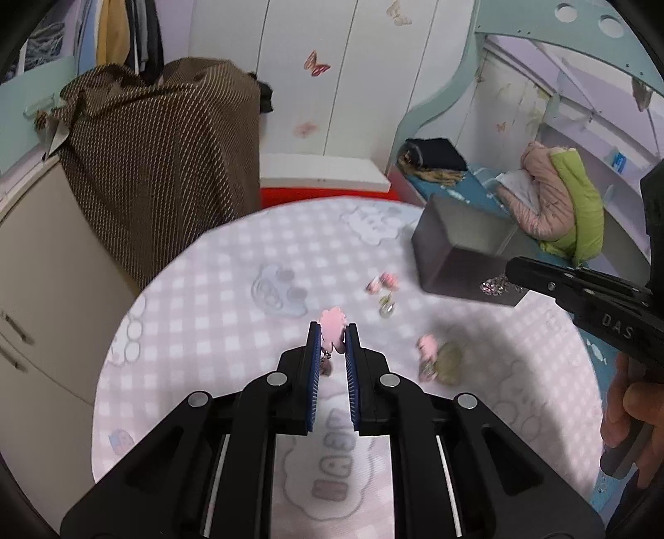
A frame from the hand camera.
shallower of the spot at pixel (510,365) and the spot at pixel (356,364)	spot at pixel (356,364)
the spot at pixel (343,438) vs the spot at pixel (463,339) closest	spot at pixel (343,438)
the spot at pixel (343,438)–the spot at pixel (150,132) distance (centimeters)	62.8
distance camera to the spot at pixel (302,132) (centimeters)	117.8
farther item, the spot at pixel (150,132) vs the spot at pixel (441,325)	spot at pixel (150,132)
